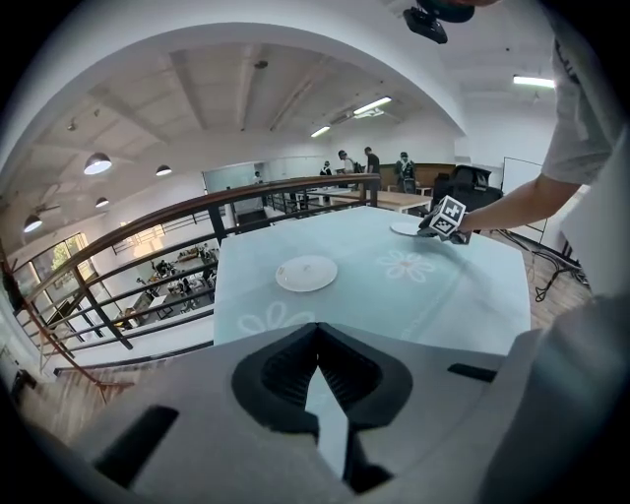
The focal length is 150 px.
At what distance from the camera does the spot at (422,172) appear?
3.37 metres

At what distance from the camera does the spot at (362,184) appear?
1.32 metres

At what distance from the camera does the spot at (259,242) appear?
0.60 metres

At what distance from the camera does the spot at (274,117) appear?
4.06 metres

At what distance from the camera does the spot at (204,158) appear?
4.15 metres

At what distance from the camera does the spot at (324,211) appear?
1.08 metres

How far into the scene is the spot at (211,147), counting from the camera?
4.05 metres

